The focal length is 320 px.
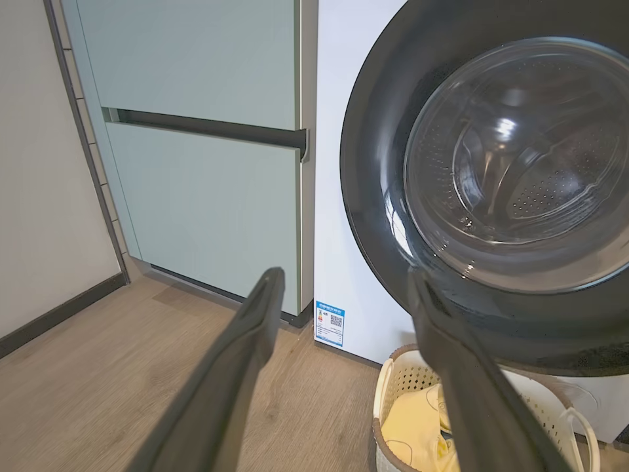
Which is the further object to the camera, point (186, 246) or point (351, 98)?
point (186, 246)

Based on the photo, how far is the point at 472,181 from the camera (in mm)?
445

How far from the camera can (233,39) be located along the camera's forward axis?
491 mm

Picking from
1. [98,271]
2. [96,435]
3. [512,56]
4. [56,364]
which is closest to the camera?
[512,56]

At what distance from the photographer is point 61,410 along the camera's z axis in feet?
2.17

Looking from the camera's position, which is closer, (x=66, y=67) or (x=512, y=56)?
(x=512, y=56)

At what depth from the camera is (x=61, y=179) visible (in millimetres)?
796

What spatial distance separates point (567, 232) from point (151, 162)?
2.615ft

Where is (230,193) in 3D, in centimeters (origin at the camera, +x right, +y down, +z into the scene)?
(-16.6, -8.5, 66.1)

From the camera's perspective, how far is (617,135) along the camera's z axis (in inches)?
12.62

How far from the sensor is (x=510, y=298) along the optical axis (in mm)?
435

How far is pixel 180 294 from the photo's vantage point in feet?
3.25

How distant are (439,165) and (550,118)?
0.15m

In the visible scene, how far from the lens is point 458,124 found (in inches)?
16.44

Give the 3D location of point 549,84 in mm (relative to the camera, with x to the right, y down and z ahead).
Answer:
(274, -178, 339)

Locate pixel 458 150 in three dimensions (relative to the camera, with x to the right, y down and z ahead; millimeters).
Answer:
(206, -122, 437)

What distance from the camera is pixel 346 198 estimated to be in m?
0.49

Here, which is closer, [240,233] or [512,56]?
[512,56]

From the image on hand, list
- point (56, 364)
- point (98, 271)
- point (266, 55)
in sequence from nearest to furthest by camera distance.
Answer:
point (266, 55) < point (56, 364) < point (98, 271)

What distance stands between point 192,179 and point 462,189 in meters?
0.54

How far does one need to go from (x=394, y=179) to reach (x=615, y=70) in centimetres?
28.3

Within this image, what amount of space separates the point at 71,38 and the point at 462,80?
2.573 ft

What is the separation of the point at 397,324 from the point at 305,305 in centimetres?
22.3
